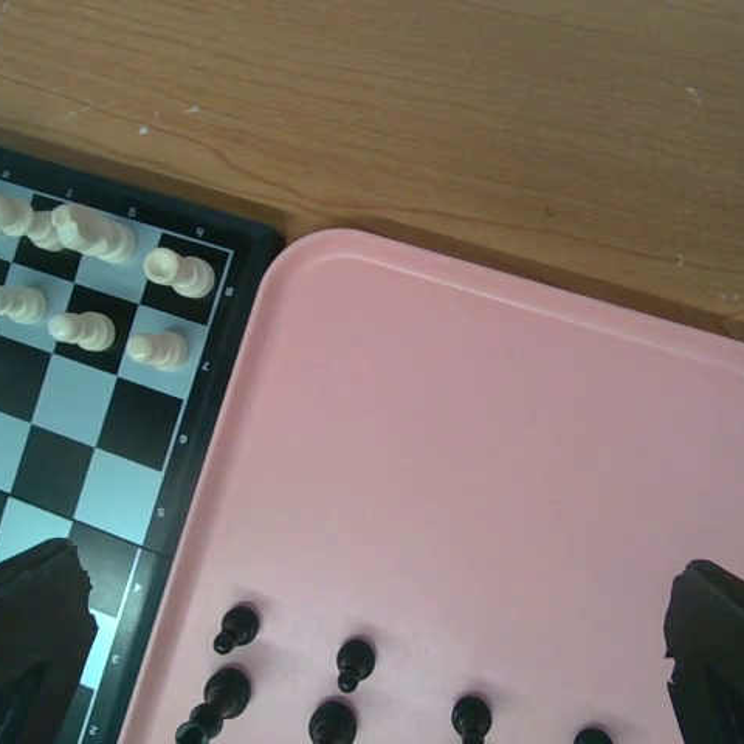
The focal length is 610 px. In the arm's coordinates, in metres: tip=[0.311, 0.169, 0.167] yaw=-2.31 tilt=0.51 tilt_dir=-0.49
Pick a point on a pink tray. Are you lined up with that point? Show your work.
Pink tray: pixel (470, 468)
Going straight down, the gripper lands at: (438, 471)
Offset right in the picture ≈ 0.012 m
Offset up in the picture ≈ 0.002 m
Picture right, in the arm's axes = (cos(yaw), sin(yaw)) = (cos(-2.31), sin(-2.31)) = (-0.674, -0.739)
Picture up, in the arm's axes = (-sin(yaw), cos(yaw)) = (0.739, -0.674)
Move = offset right * picture right + offset up * picture up = 0.012 * (-0.674, -0.739) + 0.002 * (0.739, -0.674) = (-0.007, -0.010) m
New position = tip + move = (0.311, 0.169) + (-0.007, -0.010) = (0.304, 0.159) m
Distance to move = sqrt((-0.007)^2 + (-0.010)^2) = 0.012 m
Lined up (within 0.02 m)? 0.012 < 0.02, so yes
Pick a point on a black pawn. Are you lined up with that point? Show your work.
Black pawn: pixel (239, 626)
Going straight down, the gripper lands at: (438, 471)
Offset right in the picture ≈ -0.081 m
Offset up in the picture ≈ -0.064 m
Picture right, in the arm's axes = (cos(yaw), sin(yaw)) = (cos(-2.31), sin(-2.31)) = (-0.674, -0.739)
Picture up, in the arm's axes = (-sin(yaw), cos(yaw)) = (0.739, -0.674)
Move = offset right * picture right + offset up * picture up = -0.081 * (-0.674, -0.739) + (-0.064) * (0.739, -0.674) = (0.007, 0.103) m
New position = tip + move = (0.311, 0.169) + (0.007, 0.103) = (0.318, 0.272) m
Distance to move = sqrt(0.007^2 + 0.103^2) = 0.103 m
Lined up (within 0.02 m)? 0.103 >= 0.02, so no
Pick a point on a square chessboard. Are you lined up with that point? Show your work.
Square chessboard: pixel (22, 440)
Going straight down, the gripper lands at: (438, 471)
Offset right in the picture ≈ -0.177 m
Offset up in the picture ≈ 0.010 m
Picture right, in the arm's axes = (cos(yaw), sin(yaw)) = (cos(-2.31), sin(-2.31)) = (-0.674, -0.739)
Picture up, in the arm's axes = (-sin(yaw), cos(yaw)) = (0.739, -0.674)
Move = offset right * picture right + offset up * picture up = -0.177 * (-0.674, -0.739) + 0.010 * (0.739, -0.674) = (0.127, 0.124) m
New position = tip + move = (0.311, 0.169) + (0.127, 0.124) = (0.438, 0.293) m
Distance to move = sqrt(0.127^2 + 0.124^2) = 0.177 m
Lined up (within 0.02 m)? 0.177 >= 0.02, so no
